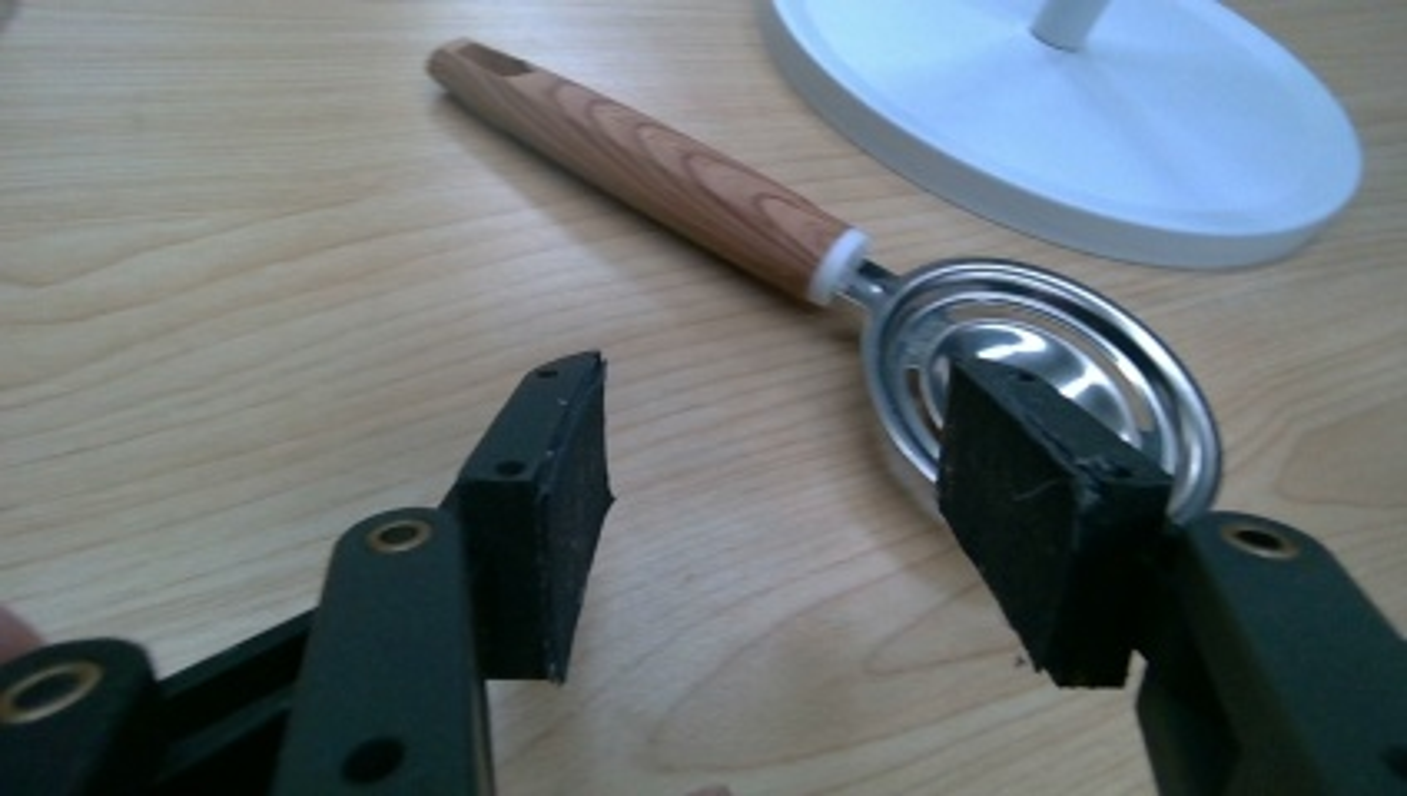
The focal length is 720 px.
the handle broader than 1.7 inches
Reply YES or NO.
NO

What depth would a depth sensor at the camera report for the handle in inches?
6.3

